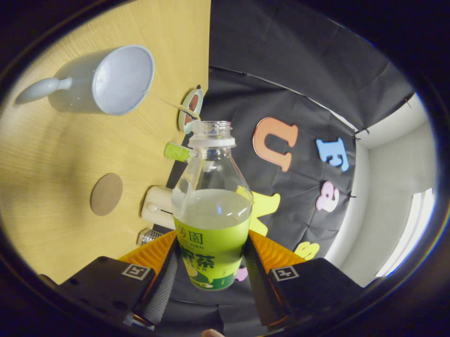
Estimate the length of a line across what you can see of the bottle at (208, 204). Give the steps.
True size ≈ 5.7 cm
Edge pixels: (171, 203), (251, 207)
Size in pixels = √((251 − 171)² + (207 − 203)²) = 80 px
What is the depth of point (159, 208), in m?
0.552
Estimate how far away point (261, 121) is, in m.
0.764
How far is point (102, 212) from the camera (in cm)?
30.0
